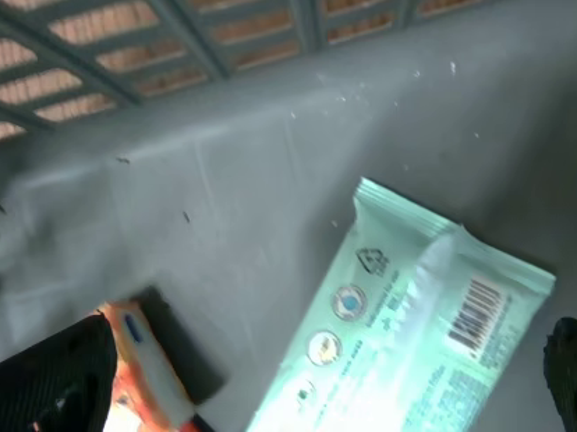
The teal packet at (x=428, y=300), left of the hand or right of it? right
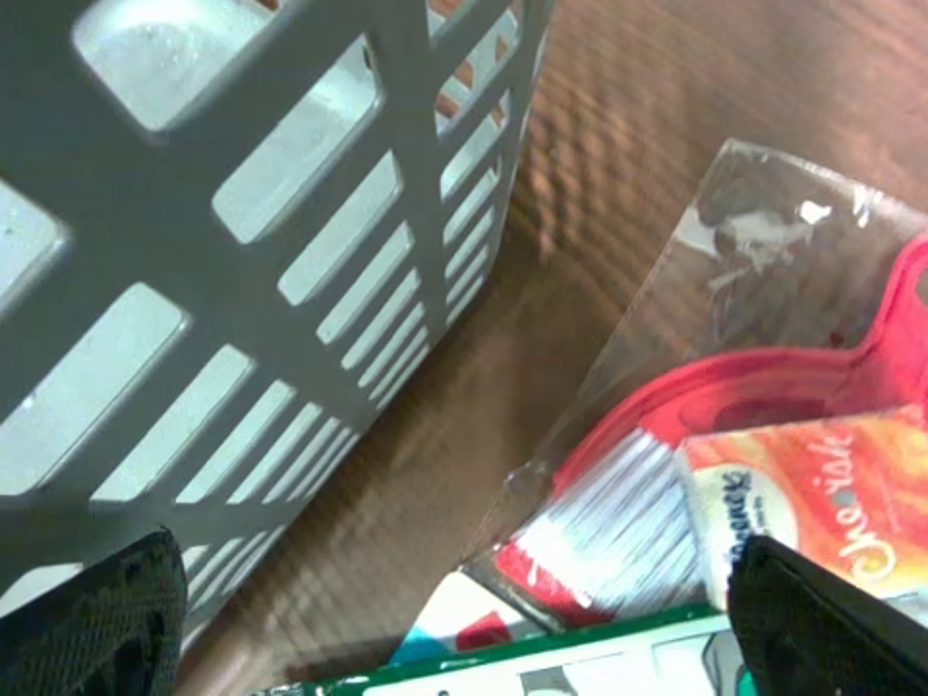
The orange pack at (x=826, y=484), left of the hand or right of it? right
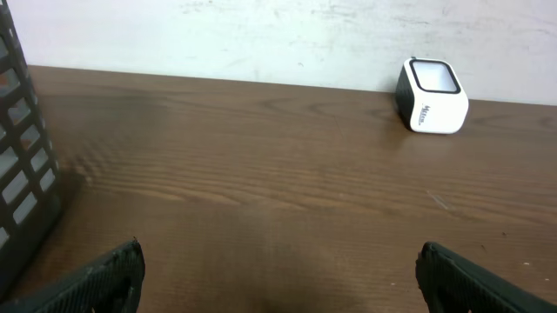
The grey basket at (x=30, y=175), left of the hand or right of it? left
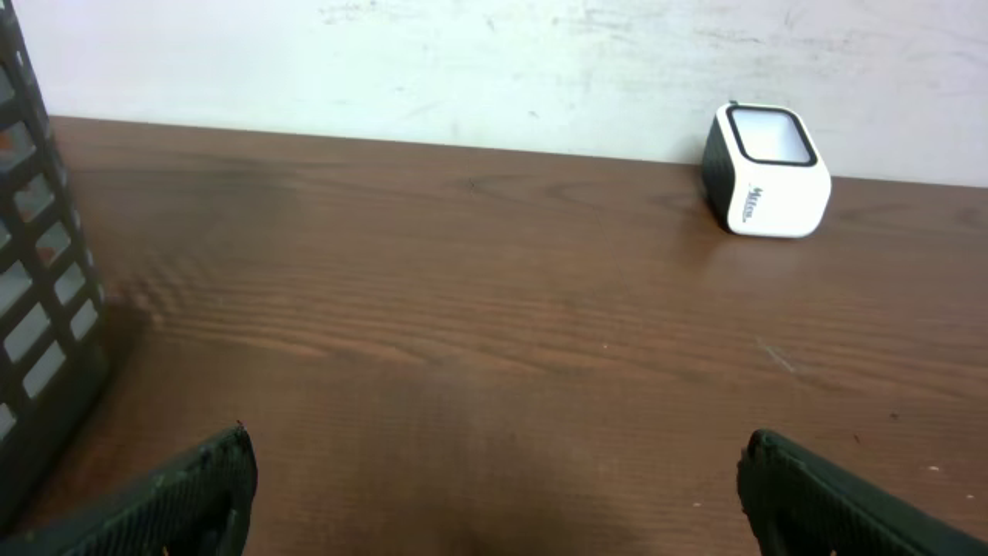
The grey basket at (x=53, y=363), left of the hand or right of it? left
